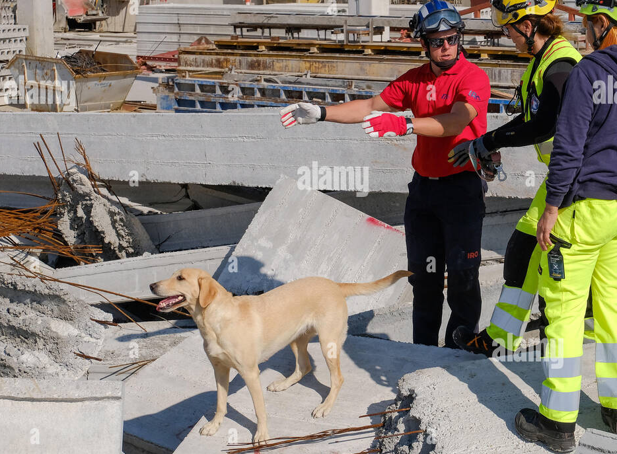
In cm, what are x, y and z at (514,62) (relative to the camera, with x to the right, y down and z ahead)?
(217, -173, 919)

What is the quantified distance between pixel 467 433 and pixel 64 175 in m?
4.41

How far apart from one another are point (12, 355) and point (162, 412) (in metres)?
0.92

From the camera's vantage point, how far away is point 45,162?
729 centimetres

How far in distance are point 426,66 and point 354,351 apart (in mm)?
1567

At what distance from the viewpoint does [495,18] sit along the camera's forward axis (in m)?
4.10

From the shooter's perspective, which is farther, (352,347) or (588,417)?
(352,347)

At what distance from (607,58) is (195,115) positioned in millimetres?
4412

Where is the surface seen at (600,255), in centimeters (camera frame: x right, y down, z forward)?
(112, 11, 335)

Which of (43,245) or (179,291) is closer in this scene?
(179,291)

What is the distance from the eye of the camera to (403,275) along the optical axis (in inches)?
166

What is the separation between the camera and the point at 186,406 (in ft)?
14.9

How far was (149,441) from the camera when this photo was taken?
433 cm

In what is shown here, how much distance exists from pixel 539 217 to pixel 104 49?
71.8 ft

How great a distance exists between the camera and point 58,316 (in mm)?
4985

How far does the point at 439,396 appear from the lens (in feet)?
12.4

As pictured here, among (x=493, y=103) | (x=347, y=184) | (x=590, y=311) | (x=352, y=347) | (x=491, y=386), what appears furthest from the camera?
(x=493, y=103)

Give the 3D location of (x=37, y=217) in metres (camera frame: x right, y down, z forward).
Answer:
(-2.22, -0.08, 7.28)

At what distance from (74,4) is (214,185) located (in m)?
24.1

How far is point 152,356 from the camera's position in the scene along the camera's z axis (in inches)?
213

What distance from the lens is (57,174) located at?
25.4 ft

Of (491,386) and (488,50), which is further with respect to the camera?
(488,50)

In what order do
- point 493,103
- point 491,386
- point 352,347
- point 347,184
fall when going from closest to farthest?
point 491,386
point 352,347
point 347,184
point 493,103
